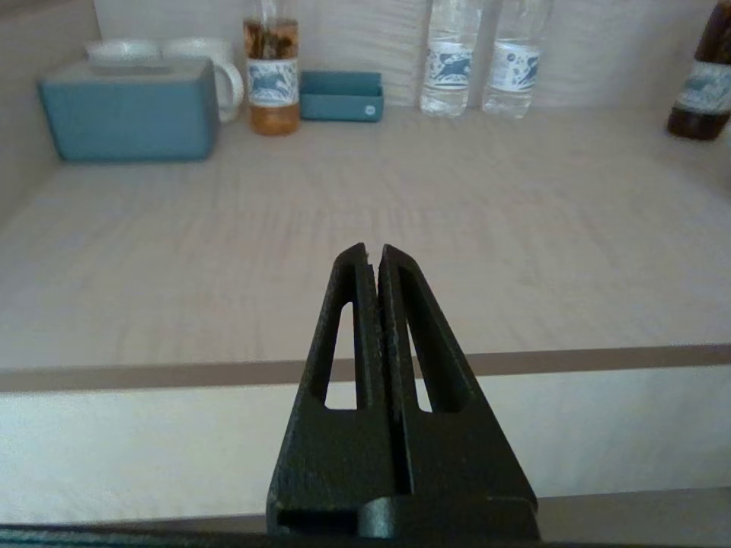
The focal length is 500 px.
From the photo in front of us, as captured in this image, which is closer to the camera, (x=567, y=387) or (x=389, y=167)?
(x=567, y=387)

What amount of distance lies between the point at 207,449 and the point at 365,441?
0.894 ft

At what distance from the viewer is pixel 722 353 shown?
342 millimetres

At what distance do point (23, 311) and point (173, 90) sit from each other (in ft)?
0.915

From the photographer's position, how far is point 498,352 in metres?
0.319

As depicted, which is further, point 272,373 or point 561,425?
point 561,425

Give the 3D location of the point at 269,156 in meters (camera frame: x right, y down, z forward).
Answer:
(-0.112, -0.137, 0.574)

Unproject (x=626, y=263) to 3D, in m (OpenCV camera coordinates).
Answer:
(0.211, -0.008, 0.419)

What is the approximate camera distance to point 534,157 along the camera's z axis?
1.993ft

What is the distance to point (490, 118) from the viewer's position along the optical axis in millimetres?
728

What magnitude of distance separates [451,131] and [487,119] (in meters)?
0.084

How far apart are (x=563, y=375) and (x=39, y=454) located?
13.19 inches

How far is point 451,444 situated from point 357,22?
708 mm

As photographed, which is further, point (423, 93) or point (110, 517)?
point (423, 93)

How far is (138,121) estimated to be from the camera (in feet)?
1.670

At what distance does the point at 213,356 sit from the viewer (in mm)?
300

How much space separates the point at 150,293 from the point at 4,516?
19.0cm

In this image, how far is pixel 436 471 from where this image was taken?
0.238 ft

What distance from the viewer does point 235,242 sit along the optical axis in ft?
1.348

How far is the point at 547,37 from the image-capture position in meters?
0.732

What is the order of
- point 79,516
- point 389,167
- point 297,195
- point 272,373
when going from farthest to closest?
point 389,167
point 297,195
point 79,516
point 272,373

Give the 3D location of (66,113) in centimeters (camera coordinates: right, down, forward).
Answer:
(-30.9, -16.6, 49.4)

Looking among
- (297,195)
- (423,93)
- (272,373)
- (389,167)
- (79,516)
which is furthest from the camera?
(423,93)
